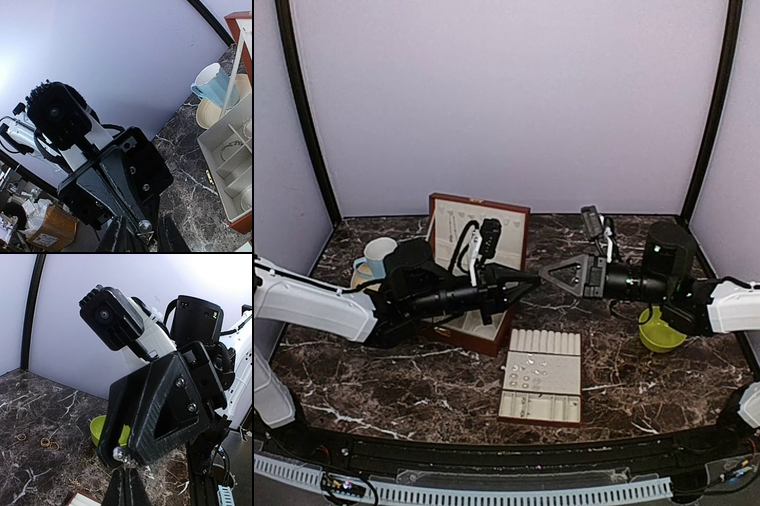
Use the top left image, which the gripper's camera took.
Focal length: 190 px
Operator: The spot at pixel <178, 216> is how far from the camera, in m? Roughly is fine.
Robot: I'd estimate 0.38 m.
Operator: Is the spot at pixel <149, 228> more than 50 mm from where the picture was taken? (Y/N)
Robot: Y
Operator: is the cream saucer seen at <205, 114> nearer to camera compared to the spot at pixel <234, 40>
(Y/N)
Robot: N
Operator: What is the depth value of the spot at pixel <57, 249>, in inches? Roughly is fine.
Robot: The camera is 29 in from the spot at pixel <57, 249>.
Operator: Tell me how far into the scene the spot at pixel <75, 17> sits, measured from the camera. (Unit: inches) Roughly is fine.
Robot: Estimated at 25 in.
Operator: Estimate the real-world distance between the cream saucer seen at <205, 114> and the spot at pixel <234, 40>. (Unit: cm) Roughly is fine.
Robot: ~27 cm
